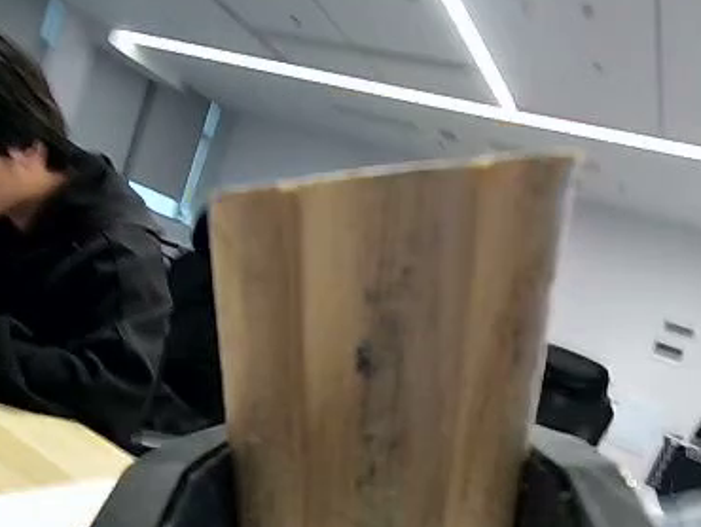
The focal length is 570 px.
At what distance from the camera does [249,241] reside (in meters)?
0.075

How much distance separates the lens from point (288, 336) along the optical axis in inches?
2.88

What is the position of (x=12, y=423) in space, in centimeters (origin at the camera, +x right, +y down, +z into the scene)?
(-41.1, 19.3, 67.8)

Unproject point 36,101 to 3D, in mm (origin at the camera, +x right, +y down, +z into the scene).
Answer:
(-448, -224, 893)

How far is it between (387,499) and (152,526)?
0.030m

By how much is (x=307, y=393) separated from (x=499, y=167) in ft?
0.118

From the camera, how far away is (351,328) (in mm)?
71

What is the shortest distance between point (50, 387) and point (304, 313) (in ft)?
2.638

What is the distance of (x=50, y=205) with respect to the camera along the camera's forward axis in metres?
0.925

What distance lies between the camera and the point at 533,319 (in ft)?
0.242

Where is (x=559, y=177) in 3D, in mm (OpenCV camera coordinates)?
(26, -10, 74)

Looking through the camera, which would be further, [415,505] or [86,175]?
[86,175]

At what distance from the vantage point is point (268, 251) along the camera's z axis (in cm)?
7.4

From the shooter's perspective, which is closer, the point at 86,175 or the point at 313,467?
the point at 313,467

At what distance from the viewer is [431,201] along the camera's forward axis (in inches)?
2.73

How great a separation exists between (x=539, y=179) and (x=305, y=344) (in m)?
0.035

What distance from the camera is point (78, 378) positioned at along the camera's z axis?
769 millimetres

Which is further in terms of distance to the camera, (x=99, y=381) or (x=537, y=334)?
(x=99, y=381)

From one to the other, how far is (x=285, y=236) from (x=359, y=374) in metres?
0.019

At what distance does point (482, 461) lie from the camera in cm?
7.4

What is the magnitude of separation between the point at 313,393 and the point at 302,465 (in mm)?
11
